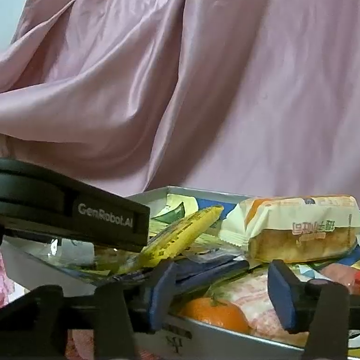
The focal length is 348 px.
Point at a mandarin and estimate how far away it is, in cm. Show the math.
Location: (216, 312)
Endpoints: (185, 304), (248, 321)
Size in the image = sqrt((248 - 185)**2 + (321 - 304)**2) = 65 px
Physical size ~ 3.3 cm
Depth = focal length * physical size / size in the image = 348 * 3.3 / 65 = 17.7 cm
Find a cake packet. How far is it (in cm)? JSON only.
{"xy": [301, 235], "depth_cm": 27.1}
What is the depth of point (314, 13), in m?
0.452
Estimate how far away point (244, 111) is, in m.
0.514
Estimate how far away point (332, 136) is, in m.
0.437
